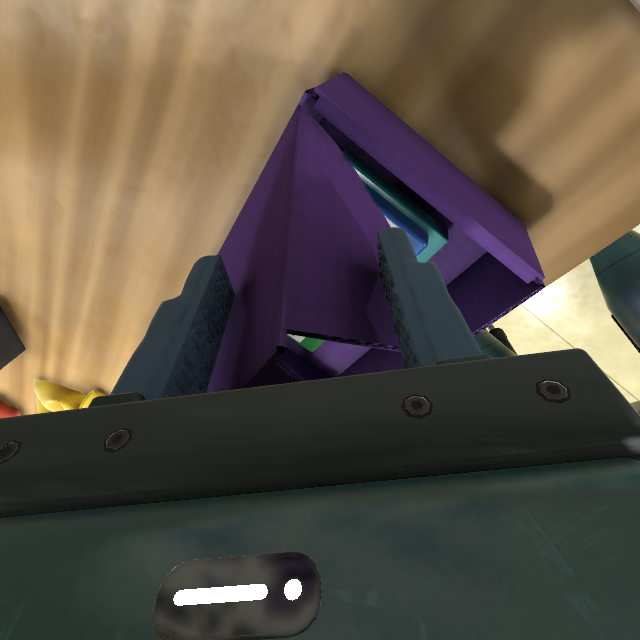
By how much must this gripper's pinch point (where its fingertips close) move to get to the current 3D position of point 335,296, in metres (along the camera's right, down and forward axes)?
(0.012, 0.015, -0.028)

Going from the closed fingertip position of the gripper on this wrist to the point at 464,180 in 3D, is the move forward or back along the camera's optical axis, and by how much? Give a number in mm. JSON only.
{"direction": "forward", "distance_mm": 109}

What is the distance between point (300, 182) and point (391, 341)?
0.074 m

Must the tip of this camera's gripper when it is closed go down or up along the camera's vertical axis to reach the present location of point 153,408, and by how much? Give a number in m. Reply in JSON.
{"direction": "down", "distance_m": 0.038}

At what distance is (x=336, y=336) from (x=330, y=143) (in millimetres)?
134

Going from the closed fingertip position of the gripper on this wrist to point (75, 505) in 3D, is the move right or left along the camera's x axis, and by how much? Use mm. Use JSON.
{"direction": "left", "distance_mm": 30}

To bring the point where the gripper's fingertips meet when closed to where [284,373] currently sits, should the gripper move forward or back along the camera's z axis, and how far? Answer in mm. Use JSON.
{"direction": "back", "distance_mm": 53}

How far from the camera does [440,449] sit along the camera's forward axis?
53 mm

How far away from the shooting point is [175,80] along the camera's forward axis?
289 millimetres

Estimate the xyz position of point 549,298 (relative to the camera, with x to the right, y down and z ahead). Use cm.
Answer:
(71.2, -6.7, 116.9)

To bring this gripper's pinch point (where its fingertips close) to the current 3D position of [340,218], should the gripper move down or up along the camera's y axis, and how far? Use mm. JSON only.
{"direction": "up", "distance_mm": 20}

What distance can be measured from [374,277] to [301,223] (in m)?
0.037

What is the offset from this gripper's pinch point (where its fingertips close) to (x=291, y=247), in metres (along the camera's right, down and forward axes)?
(-0.002, -0.001, -0.029)

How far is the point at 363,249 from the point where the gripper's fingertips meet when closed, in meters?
0.027

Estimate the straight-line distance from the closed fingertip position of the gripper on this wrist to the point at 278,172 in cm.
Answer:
5.7

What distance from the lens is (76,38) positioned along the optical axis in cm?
28.8

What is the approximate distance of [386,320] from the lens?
0.138 meters

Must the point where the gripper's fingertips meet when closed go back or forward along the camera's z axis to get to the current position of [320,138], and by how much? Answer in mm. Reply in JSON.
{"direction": "forward", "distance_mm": 44}

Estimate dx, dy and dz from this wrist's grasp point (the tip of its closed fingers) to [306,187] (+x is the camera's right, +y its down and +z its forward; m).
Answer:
(0.002, -0.031, 0.002)

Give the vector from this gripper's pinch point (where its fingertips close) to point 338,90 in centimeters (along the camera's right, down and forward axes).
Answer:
(1.8, -10.9, 6.5)
